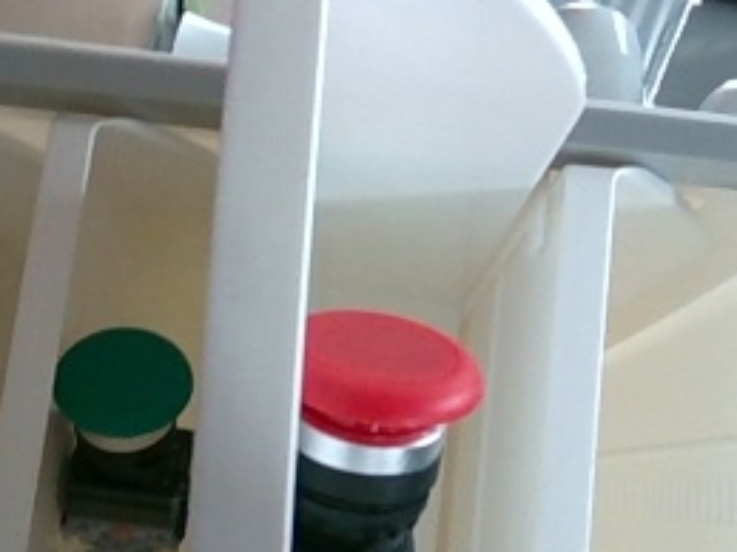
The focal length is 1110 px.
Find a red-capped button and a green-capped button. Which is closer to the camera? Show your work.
Red-capped button: at (385, 379), depth ≈ 17.8 cm
Green-capped button: at (120, 379), depth ≈ 30.6 cm
Comparison: 17.8 < 30.6
Closer to the camera: red-capped button
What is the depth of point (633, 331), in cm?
39.1
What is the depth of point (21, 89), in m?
0.288
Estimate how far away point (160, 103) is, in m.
0.286
